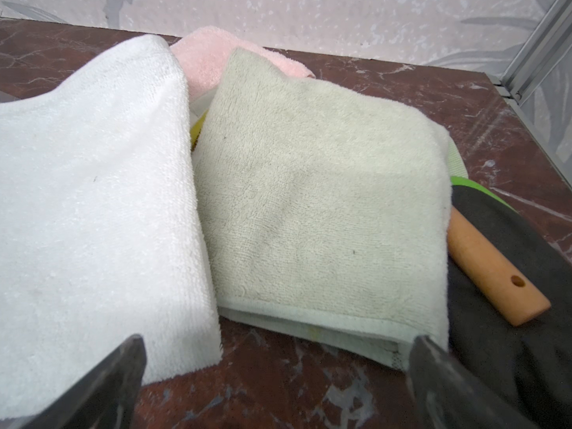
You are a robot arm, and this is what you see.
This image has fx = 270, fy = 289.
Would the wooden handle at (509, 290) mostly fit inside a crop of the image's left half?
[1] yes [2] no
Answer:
[2] no
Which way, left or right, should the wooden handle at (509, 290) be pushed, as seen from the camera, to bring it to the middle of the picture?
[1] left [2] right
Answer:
[1] left
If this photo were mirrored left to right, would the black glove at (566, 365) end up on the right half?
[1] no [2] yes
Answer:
[1] no
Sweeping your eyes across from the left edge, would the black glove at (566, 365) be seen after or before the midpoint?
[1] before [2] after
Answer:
[2] after
